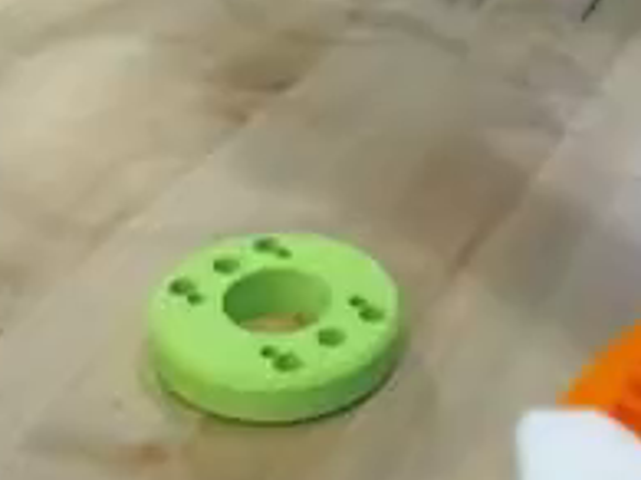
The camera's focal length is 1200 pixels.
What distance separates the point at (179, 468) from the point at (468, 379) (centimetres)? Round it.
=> 10 cm
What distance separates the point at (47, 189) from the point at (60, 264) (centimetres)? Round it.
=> 6 cm
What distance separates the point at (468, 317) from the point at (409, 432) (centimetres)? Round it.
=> 7 cm
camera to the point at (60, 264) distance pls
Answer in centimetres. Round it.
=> 48 cm
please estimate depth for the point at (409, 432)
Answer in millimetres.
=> 399 mm
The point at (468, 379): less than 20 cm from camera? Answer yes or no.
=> No
